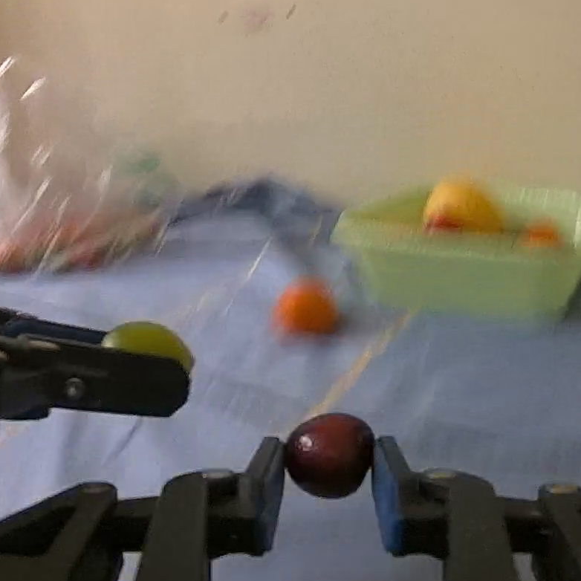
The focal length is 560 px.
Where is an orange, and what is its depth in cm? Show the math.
Location: (303, 310)
Opposite edges: (274, 306), (335, 306)
Size in pixels = 335 − 274 = 61 px
Physical size ≈ 3.4 cm
Distance from the camera = focal length × physical size ÷ size in pixels = 560 × 3.4 ÷ 61 = 31.2 cm
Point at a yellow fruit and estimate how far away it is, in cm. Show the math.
Location: (456, 203)
Opposite edges: (426, 201), (497, 208)
Size in pixels = √((497 − 426)² + (208 − 201)²) = 71 px
Physical size ≈ 5.2 cm
Distance from the camera = focal length × physical size ÷ size in pixels = 560 × 5.2 ÷ 71 = 41.0 cm
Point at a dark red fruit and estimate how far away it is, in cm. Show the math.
Location: (328, 451)
Opposite edges: (323, 498), (333, 413)
Size in pixels = √((333 − 323)² + (498 − 413)²) = 86 px
Physical size ≈ 2.2 cm
Distance from the camera = focal length × physical size ÷ size in pixels = 560 × 2.2 ÷ 86 = 14.3 cm
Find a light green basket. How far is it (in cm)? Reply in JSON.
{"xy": [411, 267], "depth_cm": 33.4}
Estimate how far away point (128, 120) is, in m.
0.58
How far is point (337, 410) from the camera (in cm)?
24.8
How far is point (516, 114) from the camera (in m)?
0.40
